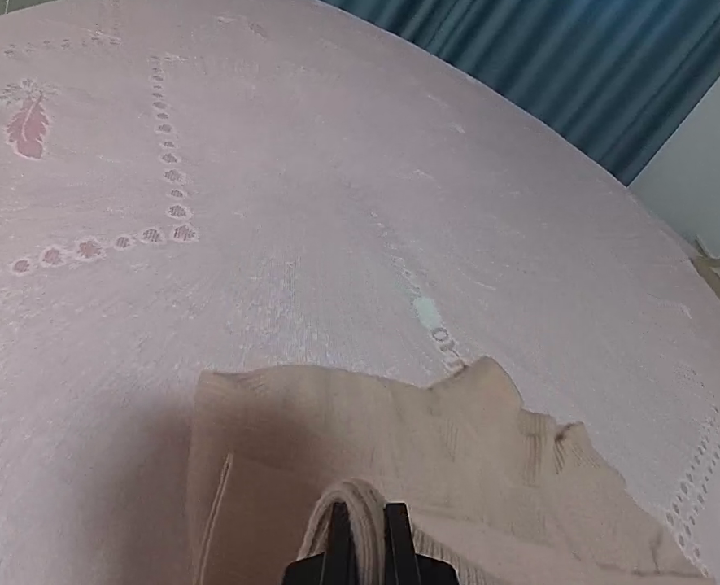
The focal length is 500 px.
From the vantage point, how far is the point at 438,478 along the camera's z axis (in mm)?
268

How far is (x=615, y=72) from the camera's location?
5.472 ft

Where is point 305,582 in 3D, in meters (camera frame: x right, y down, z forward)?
(-0.011, 0.058, 0.089)

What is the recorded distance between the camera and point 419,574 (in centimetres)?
9.1

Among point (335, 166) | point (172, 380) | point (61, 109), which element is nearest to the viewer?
point (172, 380)

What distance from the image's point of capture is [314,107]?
60.4cm

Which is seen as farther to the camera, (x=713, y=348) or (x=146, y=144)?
(x=713, y=348)

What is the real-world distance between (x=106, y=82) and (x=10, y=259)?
11.36 inches

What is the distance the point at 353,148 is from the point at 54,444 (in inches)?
17.82

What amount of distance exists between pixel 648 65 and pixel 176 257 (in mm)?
2003

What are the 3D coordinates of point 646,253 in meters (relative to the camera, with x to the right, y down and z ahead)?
(0.596, -0.106, 0.932)

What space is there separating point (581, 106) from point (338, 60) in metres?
1.377

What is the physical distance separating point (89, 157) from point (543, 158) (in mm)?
889

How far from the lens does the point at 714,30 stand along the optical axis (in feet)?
4.688

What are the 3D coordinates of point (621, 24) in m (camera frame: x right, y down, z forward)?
(0.979, -1.093, 1.553)

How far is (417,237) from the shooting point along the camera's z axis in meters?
0.476

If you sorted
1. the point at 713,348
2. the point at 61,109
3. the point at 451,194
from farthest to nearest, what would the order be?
the point at 713,348 → the point at 451,194 → the point at 61,109

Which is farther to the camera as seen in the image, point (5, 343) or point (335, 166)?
point (335, 166)

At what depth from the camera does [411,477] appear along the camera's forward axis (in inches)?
10.14

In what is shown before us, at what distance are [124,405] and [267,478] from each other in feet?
0.281

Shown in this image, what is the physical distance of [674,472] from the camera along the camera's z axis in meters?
0.422

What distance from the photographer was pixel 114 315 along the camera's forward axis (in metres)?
0.263

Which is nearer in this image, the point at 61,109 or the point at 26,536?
the point at 26,536
